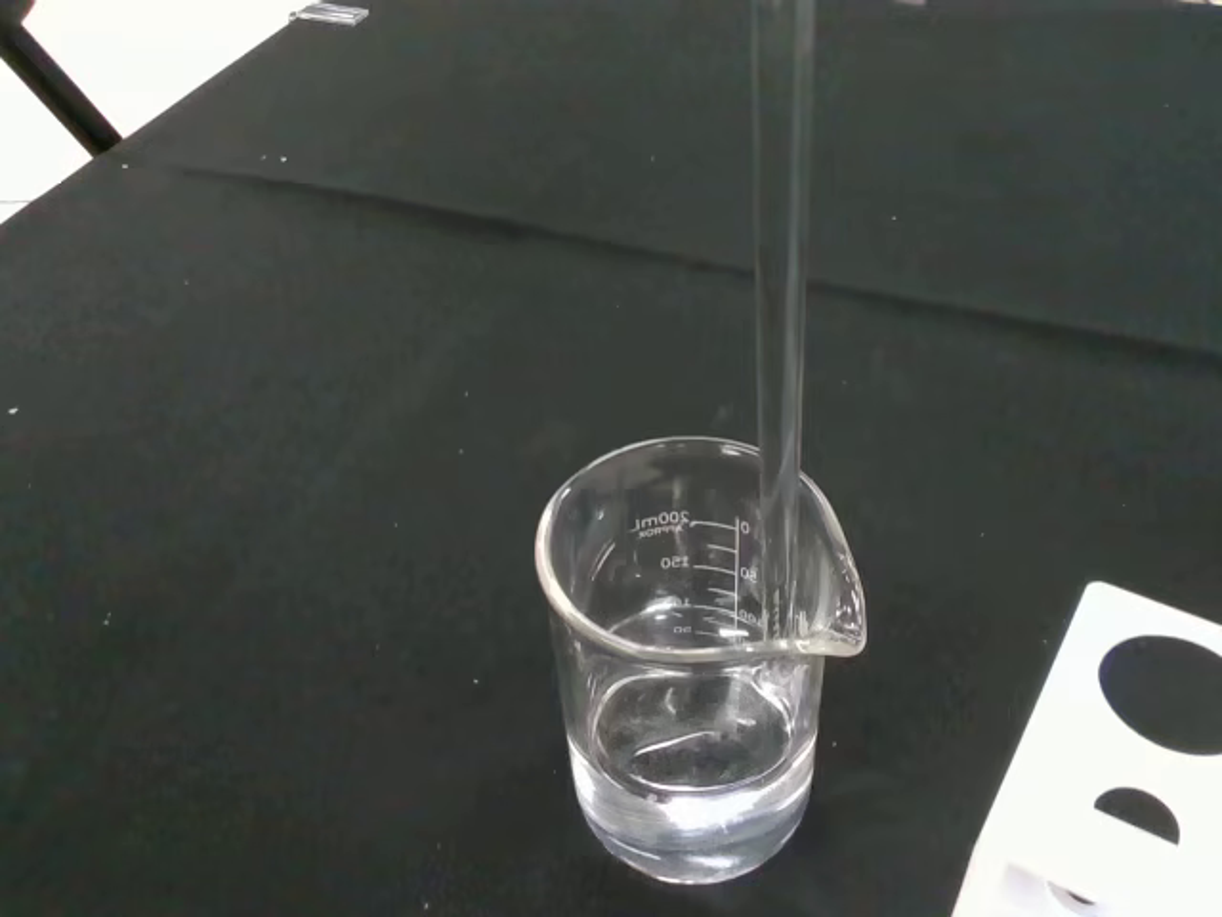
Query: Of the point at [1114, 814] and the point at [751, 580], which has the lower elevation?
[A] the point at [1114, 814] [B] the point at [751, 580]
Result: B
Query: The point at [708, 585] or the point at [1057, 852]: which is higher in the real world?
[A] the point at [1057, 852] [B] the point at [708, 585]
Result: A
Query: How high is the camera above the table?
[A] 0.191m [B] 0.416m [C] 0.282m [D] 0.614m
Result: C
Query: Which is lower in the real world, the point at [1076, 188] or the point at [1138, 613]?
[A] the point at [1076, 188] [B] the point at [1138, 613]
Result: A
